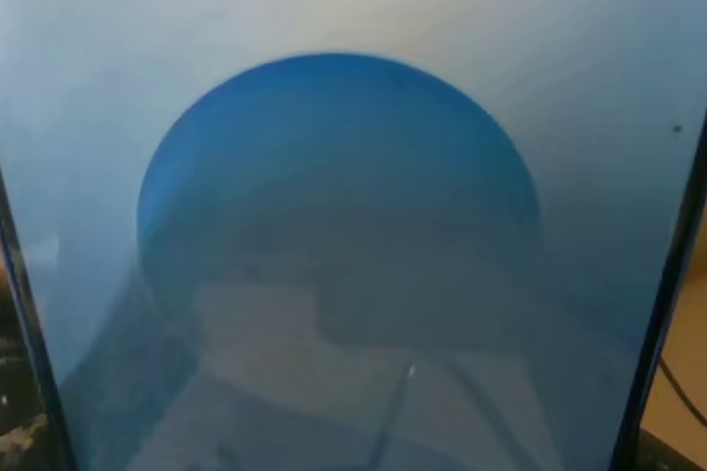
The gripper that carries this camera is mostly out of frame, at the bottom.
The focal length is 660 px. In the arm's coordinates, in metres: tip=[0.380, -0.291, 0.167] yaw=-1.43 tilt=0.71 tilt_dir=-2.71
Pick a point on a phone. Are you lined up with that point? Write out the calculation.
Phone: pixel (349, 76)
Going straight down, the gripper lands at: (347, 458)
Error right in the image ≈ 0.008 m
Error up in the image ≈ 0.046 m
Image right, in the arm's axes = (cos(yaw), sin(yaw)) = (cos(-1.43), sin(-1.43)) = (0.140, -0.990)
Image up, in the arm's axes = (-sin(yaw), cos(yaw)) = (0.990, 0.140)
Move = error right × image right + error up × image up = 0.008 × (0.140, -0.990) + 0.046 × (0.990, 0.140) = (0.047, -0.001) m
Goal = tip + move = (0.380, -0.291) + (0.047, -0.001) = (0.427, -0.292) m
Distance to move = √(0.047² + (-0.001)²) = 0.047 m
Lined up (within 0.02 m)? 0.047 ≥ 0.02, so no
